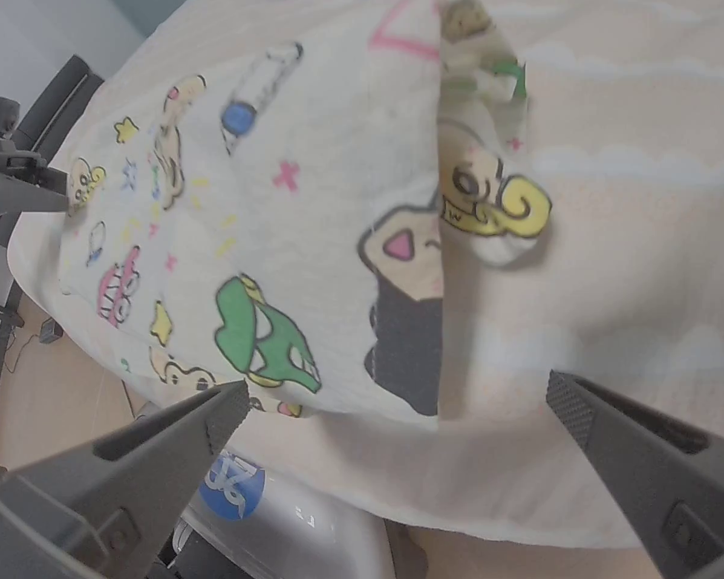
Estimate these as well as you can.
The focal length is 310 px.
Of the spot at pixel x=260, y=451 and the spot at pixel x=652, y=400, the one nearer the lens is the spot at pixel x=652, y=400.
From the look of it, the spot at pixel x=582, y=296 is 93 millimeters from the camera.
In this image, the depth of the spot at pixel x=560, y=156 is roughly 106 millimeters.
The spot at pixel x=495, y=402 lies at a distance from the spot at pixel x=652, y=400 of about 54 millimeters.
